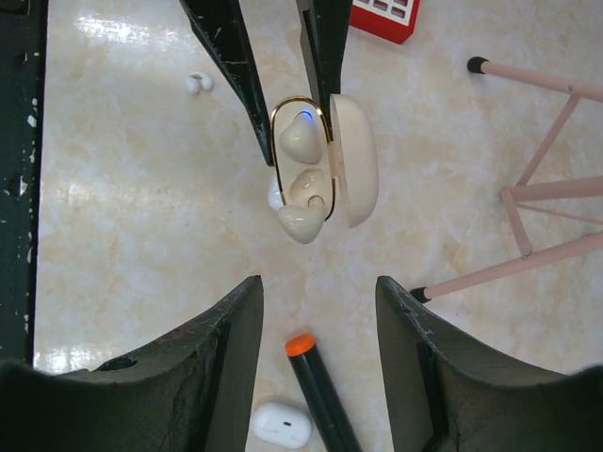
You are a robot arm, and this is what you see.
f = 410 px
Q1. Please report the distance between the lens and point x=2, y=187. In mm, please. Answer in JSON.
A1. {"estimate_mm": 393}

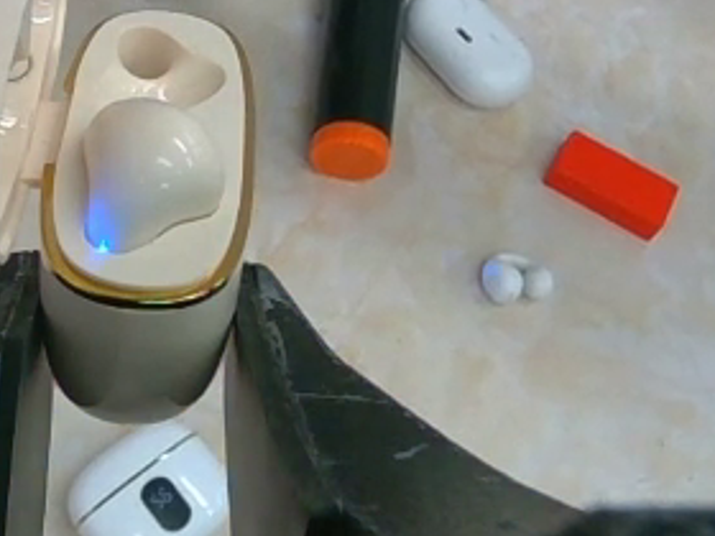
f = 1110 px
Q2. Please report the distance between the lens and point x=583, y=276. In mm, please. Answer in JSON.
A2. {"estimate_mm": 489}

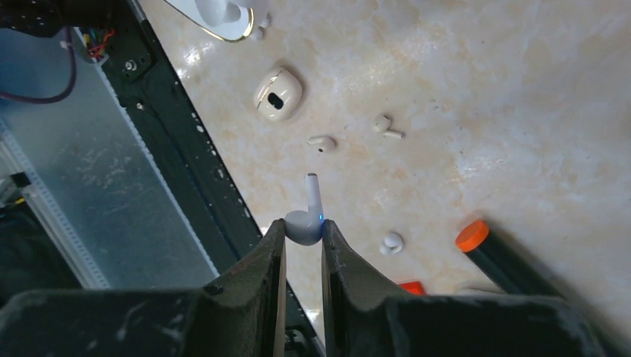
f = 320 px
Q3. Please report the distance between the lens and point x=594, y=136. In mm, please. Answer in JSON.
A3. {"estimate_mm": 246}

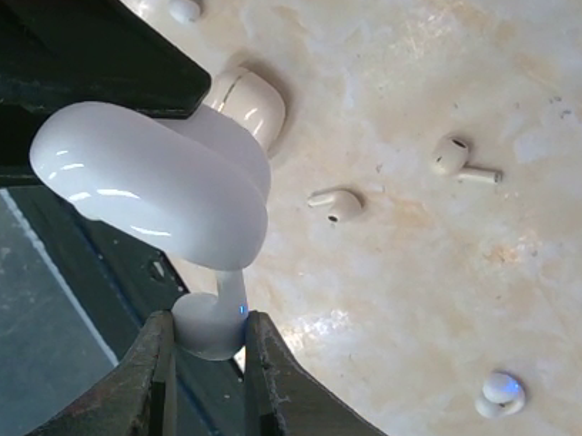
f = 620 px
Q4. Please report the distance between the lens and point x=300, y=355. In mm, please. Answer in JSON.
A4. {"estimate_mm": 403}

